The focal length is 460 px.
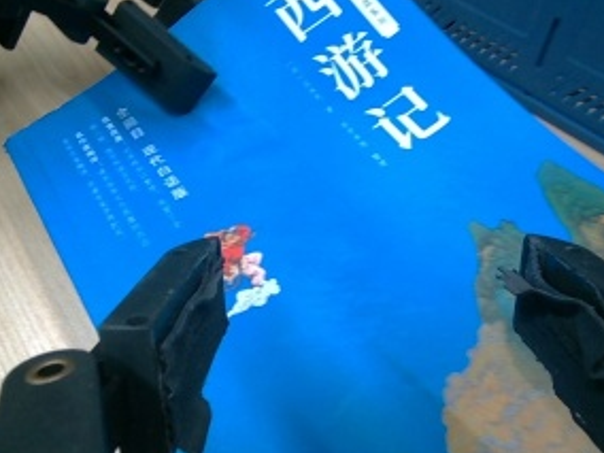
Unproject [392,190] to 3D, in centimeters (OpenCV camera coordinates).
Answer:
(3.2, -1.3, 16.2)

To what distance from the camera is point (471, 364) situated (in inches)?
4.92

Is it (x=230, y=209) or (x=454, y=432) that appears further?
(x=230, y=209)

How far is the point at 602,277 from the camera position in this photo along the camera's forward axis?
7.2 cm

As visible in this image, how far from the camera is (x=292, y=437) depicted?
0.396 feet

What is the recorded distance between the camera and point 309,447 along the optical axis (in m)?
0.119

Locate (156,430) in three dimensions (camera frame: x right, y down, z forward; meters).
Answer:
(-0.020, 0.029, 0.066)

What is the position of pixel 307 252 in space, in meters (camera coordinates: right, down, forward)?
(0.002, 0.008, 0.152)

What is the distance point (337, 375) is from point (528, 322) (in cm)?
5.8

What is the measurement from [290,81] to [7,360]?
5.91 inches

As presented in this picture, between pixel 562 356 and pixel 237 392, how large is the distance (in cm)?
8.5

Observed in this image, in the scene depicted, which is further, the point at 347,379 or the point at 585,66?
the point at 585,66

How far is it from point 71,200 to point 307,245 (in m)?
0.095

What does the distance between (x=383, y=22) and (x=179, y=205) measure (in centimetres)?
11.2

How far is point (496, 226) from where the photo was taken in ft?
0.488

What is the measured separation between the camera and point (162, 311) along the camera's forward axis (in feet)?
0.221

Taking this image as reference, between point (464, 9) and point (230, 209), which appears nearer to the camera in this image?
point (230, 209)

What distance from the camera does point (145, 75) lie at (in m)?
0.180

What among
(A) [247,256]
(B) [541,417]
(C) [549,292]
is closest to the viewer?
(C) [549,292]

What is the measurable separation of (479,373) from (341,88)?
11.9cm

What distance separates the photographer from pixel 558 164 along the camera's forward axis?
0.522 feet

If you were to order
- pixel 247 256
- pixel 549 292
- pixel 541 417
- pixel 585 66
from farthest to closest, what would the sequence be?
1. pixel 585 66
2. pixel 247 256
3. pixel 541 417
4. pixel 549 292

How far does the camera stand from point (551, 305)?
0.077 m
